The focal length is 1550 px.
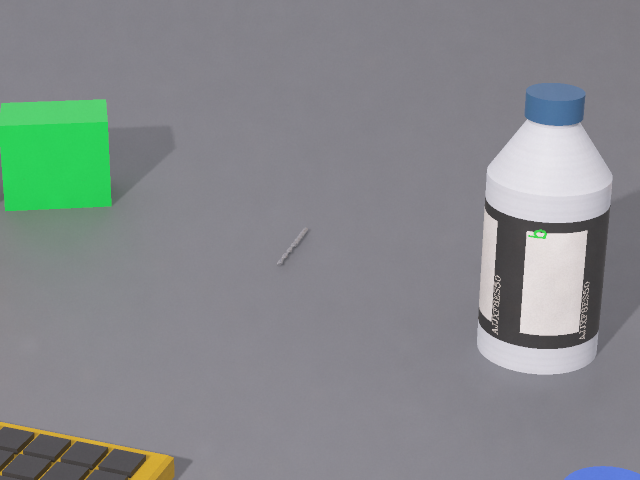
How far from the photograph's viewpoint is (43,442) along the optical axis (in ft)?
2.34

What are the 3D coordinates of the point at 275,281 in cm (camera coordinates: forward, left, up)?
(91.6, 2.6, -2.5)

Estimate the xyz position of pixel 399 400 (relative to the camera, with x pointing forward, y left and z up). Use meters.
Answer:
(0.787, -0.040, -0.081)

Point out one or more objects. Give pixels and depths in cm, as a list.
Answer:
- bottle (544,240): 78.4 cm

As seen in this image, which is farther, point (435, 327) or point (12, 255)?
point (12, 255)

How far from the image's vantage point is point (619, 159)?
1.11 m

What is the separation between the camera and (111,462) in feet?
2.29

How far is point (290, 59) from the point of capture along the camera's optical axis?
1329 mm

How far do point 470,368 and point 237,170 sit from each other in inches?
12.58

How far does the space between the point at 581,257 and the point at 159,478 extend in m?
0.25

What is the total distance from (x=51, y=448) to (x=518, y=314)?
25.2 cm

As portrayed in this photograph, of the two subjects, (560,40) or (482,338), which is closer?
(482,338)

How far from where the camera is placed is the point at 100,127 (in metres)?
1.00

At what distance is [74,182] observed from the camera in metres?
1.01

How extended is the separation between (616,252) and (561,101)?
21.3 cm

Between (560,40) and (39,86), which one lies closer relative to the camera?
(39,86)

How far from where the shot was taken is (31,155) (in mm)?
998

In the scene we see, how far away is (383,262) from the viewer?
94.3 centimetres
